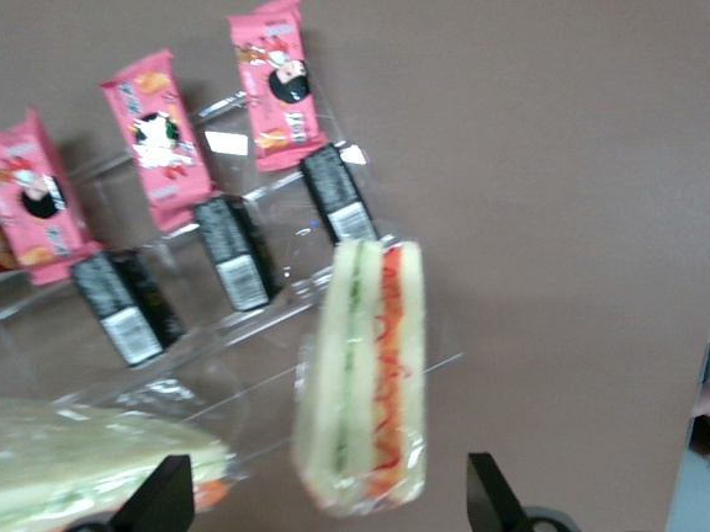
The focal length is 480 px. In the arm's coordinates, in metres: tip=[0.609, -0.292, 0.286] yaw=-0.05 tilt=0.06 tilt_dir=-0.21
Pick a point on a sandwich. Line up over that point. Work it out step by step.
Sandwich: at (365, 381)
Where the gripper would land: (335, 391)
Offset right in the picture ≈ 0.014 m
Offset up in the picture ≈ 0.003 m
Picture right, in the arm's axes = (cos(yaw), sin(yaw)) = (cos(-0.05), sin(-0.05)) = (0.999, -0.050)
Picture up, in the arm's axes = (-sin(yaw), cos(yaw)) = (0.050, 0.999)
Move = offset right × picture right + offset up × picture up = 0.014 × (0.999, -0.050) + 0.003 × (0.050, 0.999) = (0.014, 0.002) m
New position = tip + move = (0.609, -0.292) + (0.014, 0.002) = (0.623, -0.290) m
Distance to move = √(0.014² + 0.002²) = 0.014 m
Lined up before the move (within 0.02 m)? 0.014 < 0.02, so yes
